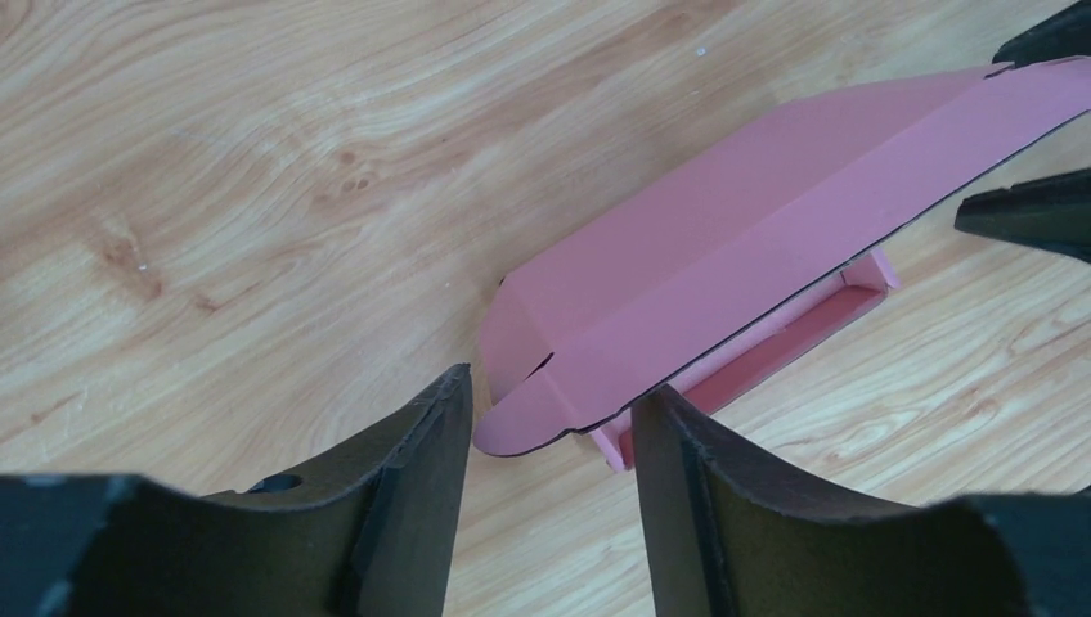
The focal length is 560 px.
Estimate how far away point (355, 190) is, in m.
0.213
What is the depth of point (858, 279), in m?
0.227
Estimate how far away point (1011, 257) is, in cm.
23.8
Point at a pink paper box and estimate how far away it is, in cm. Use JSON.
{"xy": [706, 282], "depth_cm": 11.5}
